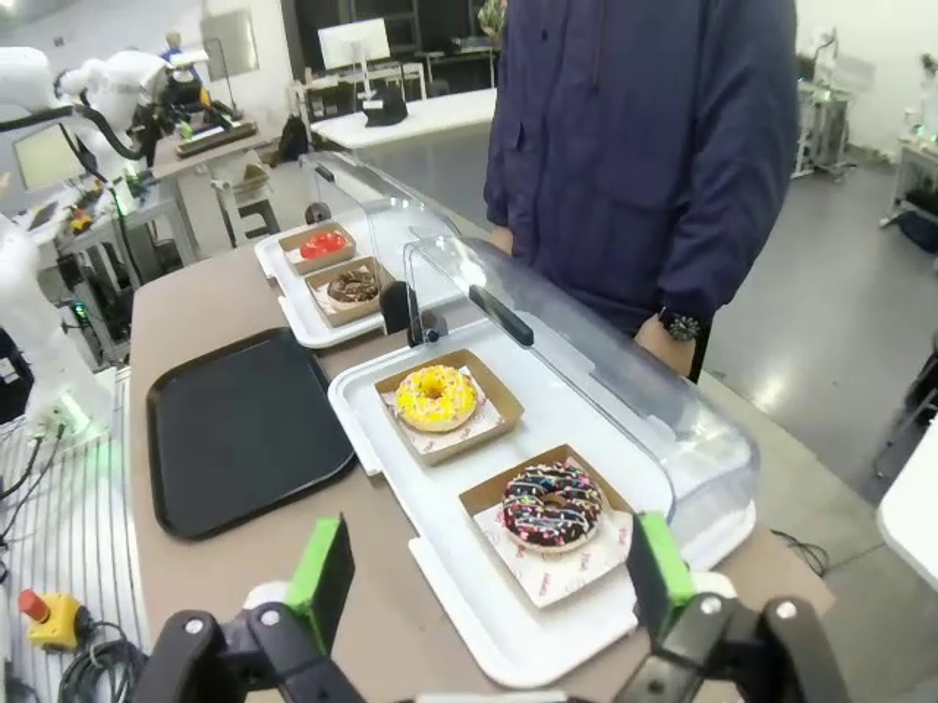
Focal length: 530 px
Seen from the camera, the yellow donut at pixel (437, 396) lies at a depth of 59.9 cm.
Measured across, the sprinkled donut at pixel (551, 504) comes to 8.6 cm.
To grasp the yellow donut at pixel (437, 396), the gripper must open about 9.0 cm.
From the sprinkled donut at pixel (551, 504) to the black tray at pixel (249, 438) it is 38.4 cm.
